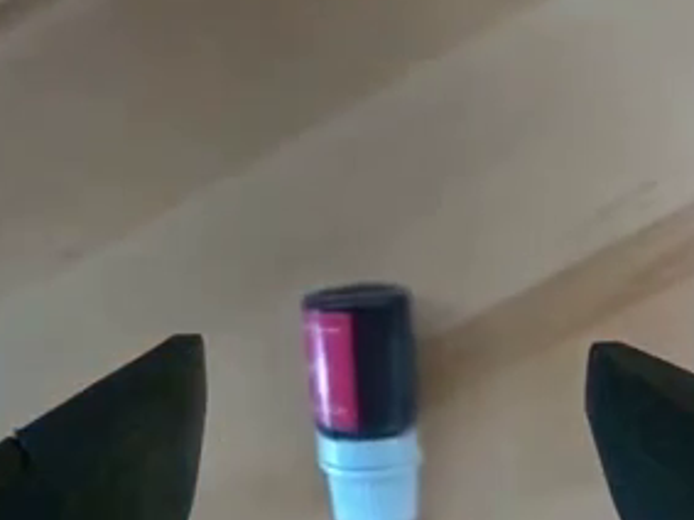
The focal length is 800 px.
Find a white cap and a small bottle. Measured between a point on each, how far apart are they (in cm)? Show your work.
White cap: at (371, 467), depth ≈ 13.3 cm
Small bottle: at (359, 339), depth ≈ 13.0 cm
Gap across the image ≈ 2.2 cm
Depth gap = 13.3 - 13.0 = 0.3 cm
Straight-line distance = √(gap across the image² + depth gap²) = √(2.2² + 0.3²) = 2.2 cm
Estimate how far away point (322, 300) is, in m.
0.138
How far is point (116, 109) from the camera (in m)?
0.148
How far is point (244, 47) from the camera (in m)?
0.144
